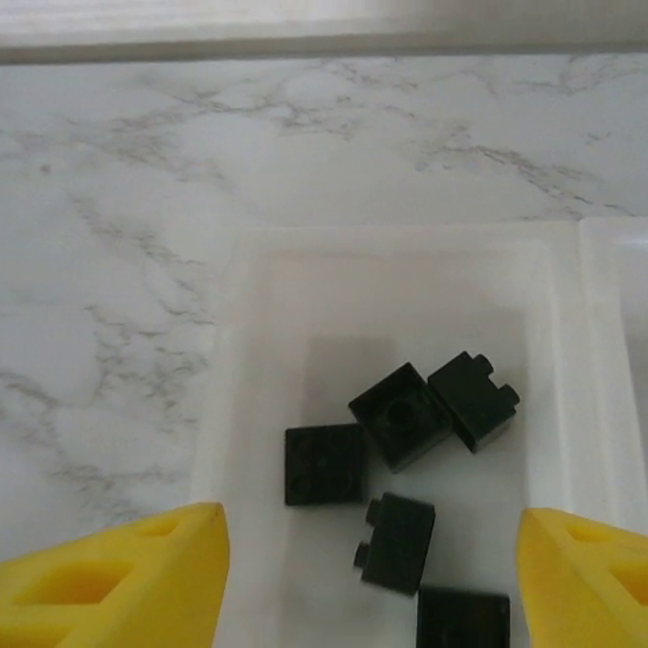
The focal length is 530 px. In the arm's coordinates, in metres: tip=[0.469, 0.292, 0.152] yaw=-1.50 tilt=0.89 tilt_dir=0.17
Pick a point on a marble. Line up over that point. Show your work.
Marble: pixel (101, 185)
Where the gripper would land: (411, 560)
Error right in the picture ≈ -0.182 m
Error up in the picture ≈ 0.208 m
Picture right, in the arm's axes = (cos(yaw), sin(yaw)) = (cos(-1.50), sin(-1.50)) = (0.071, -0.997)
Picture up, in the arm's axes = (-sin(yaw), cos(yaw)) = (0.997, 0.071)
Move = error right * picture right + error up * picture up = -0.182 * (0.071, -0.997) + 0.208 * (0.997, 0.071) = (0.194, 0.196) m
Goal = tip + move = (0.469, 0.292) + (0.194, 0.196) = (0.663, 0.488) m
Length of the move = sqrt(0.194^2 + 0.196^2) = 0.276 m
Already lined up (within 0.02 m)? 0.276 >= 0.02, so no
